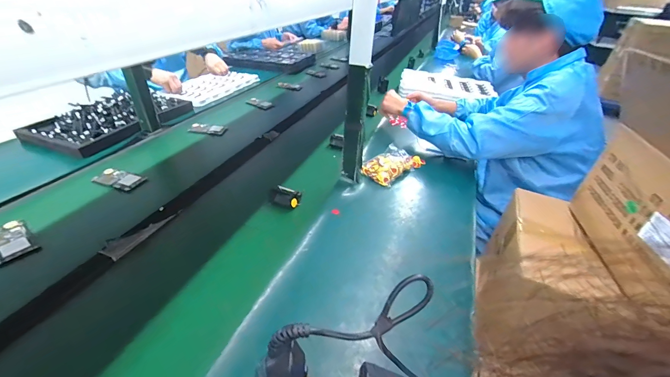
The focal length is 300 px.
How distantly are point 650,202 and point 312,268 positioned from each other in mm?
575

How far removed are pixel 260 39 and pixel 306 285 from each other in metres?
1.900

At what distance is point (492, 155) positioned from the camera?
935mm

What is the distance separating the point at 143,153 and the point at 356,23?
720 mm

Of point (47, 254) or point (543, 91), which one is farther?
point (543, 91)

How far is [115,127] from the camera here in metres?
0.919

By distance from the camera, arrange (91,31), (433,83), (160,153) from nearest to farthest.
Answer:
(91,31)
(160,153)
(433,83)

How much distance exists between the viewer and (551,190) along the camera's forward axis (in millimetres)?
919

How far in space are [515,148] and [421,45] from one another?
5.143ft

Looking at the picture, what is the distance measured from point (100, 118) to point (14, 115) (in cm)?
26.9

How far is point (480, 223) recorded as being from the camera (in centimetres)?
104.6

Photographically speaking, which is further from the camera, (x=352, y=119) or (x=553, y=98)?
(x=553, y=98)

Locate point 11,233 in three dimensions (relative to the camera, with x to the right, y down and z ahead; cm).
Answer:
(-64.3, 8.9, 60.1)

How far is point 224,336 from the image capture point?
1.811 ft

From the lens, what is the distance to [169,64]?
1443 millimetres

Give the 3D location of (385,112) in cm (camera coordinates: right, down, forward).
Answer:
(18.3, -27.5, 109.4)

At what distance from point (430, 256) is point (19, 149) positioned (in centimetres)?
119.6

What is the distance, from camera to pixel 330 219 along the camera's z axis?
702 millimetres

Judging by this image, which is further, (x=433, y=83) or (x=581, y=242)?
(x=433, y=83)

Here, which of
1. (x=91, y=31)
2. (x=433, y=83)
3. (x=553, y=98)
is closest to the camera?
(x=91, y=31)

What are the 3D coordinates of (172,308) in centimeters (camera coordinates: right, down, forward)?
(-27.8, 20.5, 51.8)

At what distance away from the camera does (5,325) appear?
484mm

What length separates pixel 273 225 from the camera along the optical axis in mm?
663
